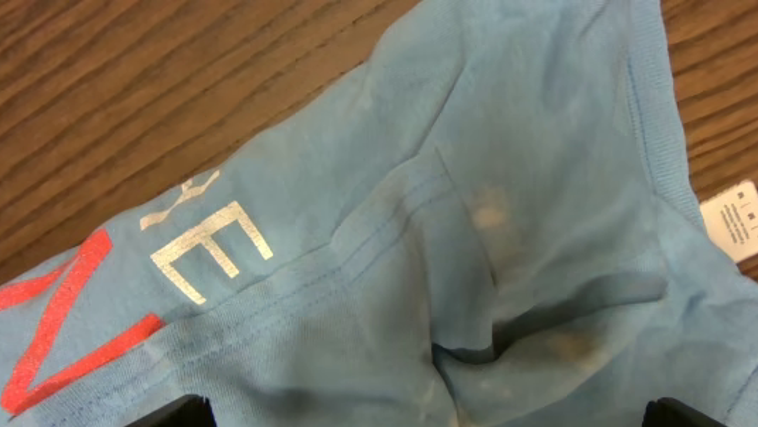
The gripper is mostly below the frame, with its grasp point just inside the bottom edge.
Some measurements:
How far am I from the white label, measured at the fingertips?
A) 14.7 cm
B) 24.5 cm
A
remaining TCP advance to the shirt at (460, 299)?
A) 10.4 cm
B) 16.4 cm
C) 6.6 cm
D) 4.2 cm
C
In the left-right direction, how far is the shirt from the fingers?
1.1 cm right
